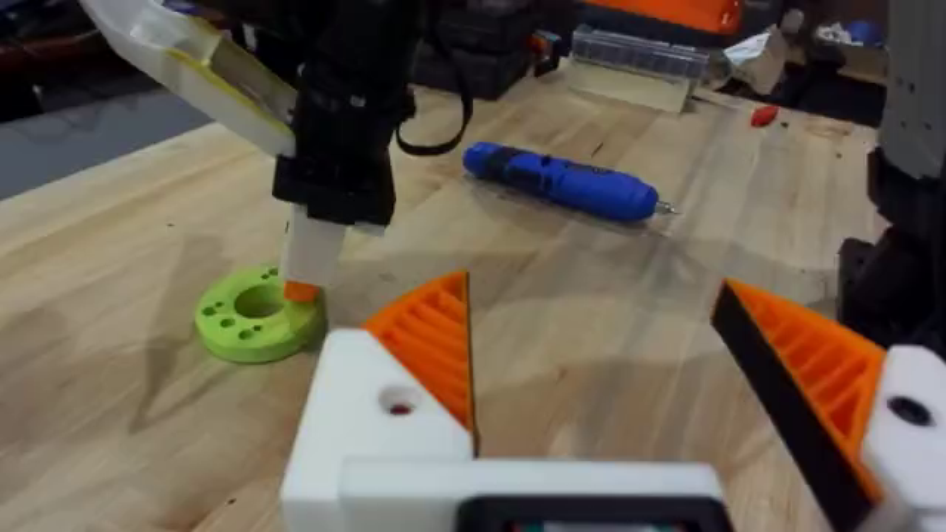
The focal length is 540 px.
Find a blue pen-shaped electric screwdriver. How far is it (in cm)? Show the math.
Pixel: (599, 191)
Edge pixels: (464, 161), (676, 209)
Span in the image = √((676 - 464)² + (209 - 161)²) = 217 px
Real span ≈ 23.1 cm
Distance = focal length · real span / span in the image = 540 · 23.1 / 217 = 57.5 cm
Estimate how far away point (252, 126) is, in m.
0.273
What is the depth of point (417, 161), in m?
0.623
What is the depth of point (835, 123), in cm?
81.5
